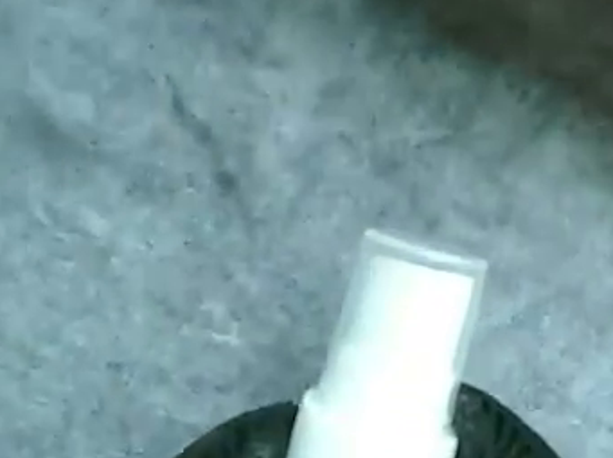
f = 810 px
What's the range from the camera to the point at [164, 397]? Give it in cm.
14.9 cm

Say the depth of the point at [550, 237]. Give it in cm.
13.9 cm

Estimate depth: the point at [457, 8]. Give it in cm.
13.5 cm

Camera distance of the point at [464, 162]? Give it in cm.
13.8 cm

distance camera the point at [252, 209]
Give it in cm.
14.3 cm

How far would I have to move to get from the point at [464, 162] to the point at [412, 415] in a straight line? Give it in cm.
4.9 cm

